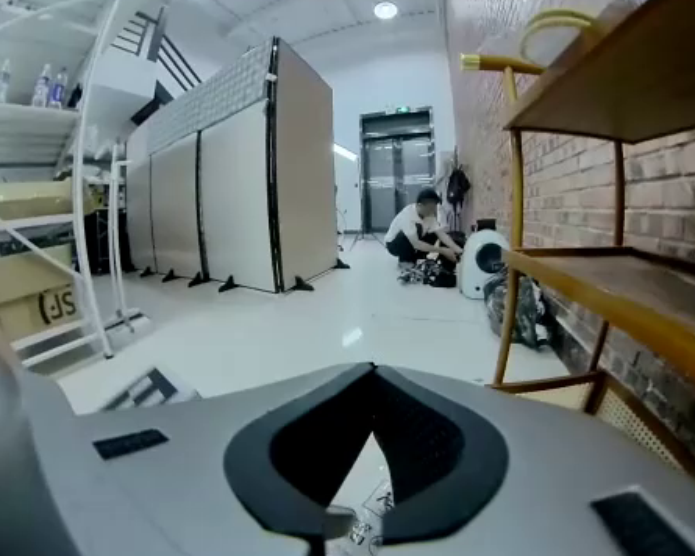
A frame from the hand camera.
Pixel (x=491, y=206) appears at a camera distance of 1.78 meters.
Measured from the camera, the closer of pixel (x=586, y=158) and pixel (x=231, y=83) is pixel (x=586, y=158).
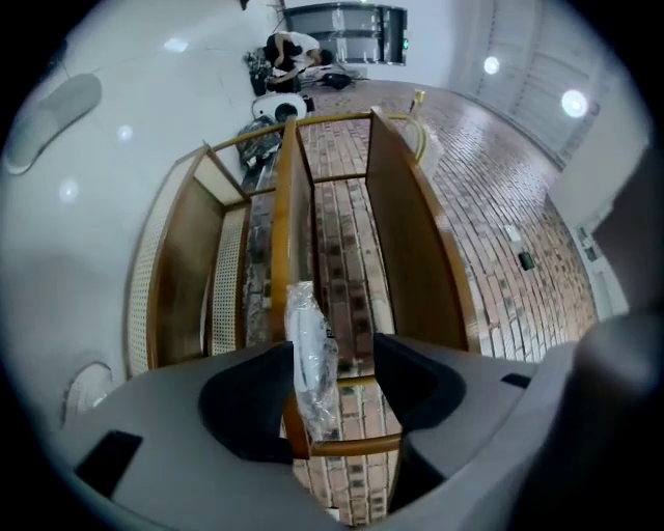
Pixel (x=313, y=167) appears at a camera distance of 0.81 meters.
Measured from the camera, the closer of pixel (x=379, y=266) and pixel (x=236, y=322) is pixel (x=236, y=322).
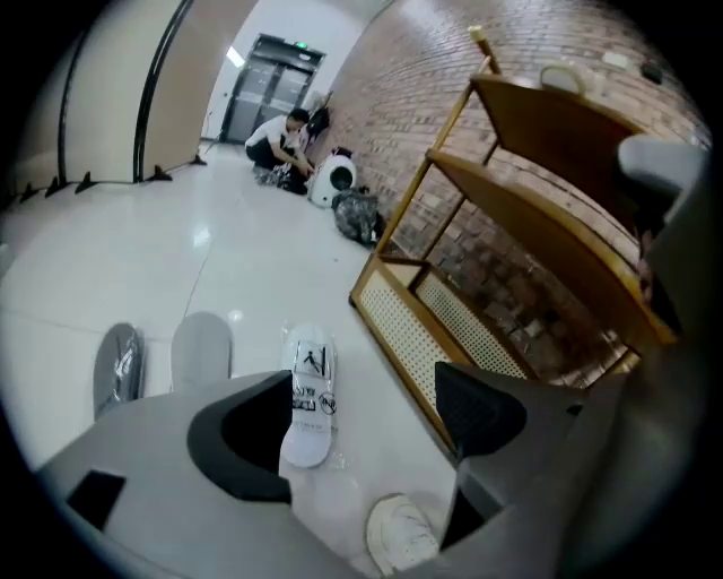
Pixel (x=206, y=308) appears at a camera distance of 0.30 meters.
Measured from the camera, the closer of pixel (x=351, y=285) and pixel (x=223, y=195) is pixel (x=351, y=285).
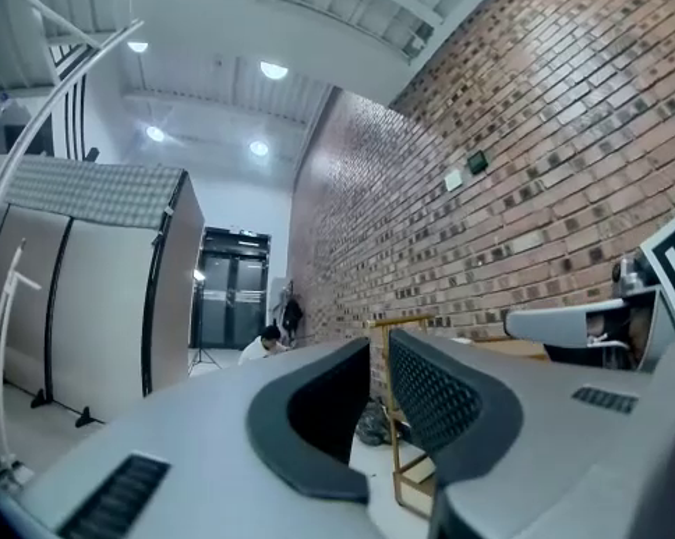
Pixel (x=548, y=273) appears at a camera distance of 0.49 meters.
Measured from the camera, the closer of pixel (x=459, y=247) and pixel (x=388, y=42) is pixel (x=459, y=247).
